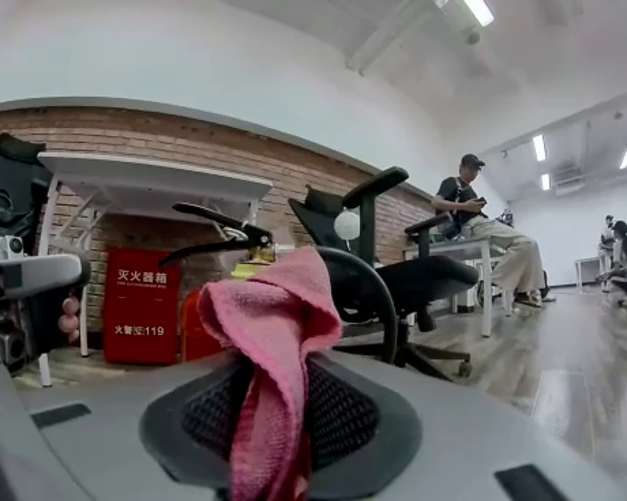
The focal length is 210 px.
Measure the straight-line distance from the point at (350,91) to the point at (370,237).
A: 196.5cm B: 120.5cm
A

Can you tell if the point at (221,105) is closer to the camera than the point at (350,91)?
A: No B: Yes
B

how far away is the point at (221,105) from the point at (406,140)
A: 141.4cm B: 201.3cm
B

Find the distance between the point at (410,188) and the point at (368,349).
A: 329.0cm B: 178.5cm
B

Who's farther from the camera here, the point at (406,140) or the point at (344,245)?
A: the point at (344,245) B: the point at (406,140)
B

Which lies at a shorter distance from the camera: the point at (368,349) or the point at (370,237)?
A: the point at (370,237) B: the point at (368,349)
A

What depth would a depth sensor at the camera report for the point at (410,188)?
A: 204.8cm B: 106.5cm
A

